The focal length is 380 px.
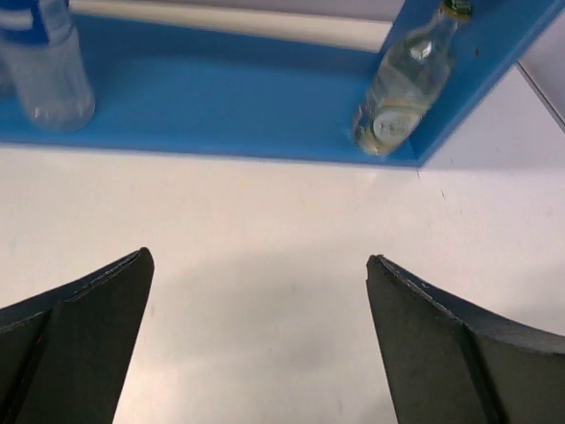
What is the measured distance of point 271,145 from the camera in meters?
0.406

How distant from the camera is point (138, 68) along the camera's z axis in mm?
417

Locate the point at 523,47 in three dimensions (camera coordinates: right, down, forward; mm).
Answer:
(201, -137, 317)

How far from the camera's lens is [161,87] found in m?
0.411

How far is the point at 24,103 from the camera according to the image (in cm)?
32.6

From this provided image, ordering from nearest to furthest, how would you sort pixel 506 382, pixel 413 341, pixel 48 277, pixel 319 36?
pixel 506 382
pixel 413 341
pixel 48 277
pixel 319 36

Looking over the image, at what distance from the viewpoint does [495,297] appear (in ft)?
1.274

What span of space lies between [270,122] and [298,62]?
11.7 centimetres

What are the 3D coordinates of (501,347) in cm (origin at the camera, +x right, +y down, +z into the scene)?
(3.6, 2.3, 6.3)

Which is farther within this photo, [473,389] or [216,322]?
[216,322]

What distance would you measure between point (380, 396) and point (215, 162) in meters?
0.266

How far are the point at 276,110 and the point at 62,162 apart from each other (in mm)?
229

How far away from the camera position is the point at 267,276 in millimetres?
341

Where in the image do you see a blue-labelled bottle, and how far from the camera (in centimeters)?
(45, 51), 28.2 centimeters

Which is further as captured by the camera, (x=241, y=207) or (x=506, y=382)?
(x=241, y=207)

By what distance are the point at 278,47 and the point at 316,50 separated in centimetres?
5.4

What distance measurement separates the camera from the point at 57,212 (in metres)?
0.324

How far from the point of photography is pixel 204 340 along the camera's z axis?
0.301 m
